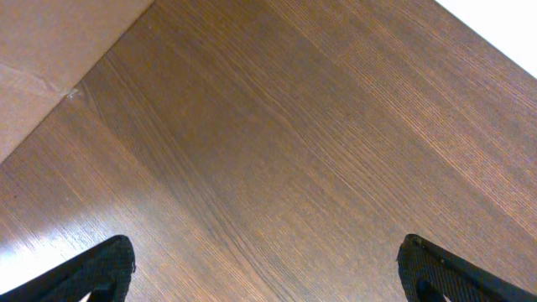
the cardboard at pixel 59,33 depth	0.330 meters
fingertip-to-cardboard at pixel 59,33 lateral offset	left 0.258 meters
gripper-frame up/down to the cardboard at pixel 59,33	up 0.057 meters
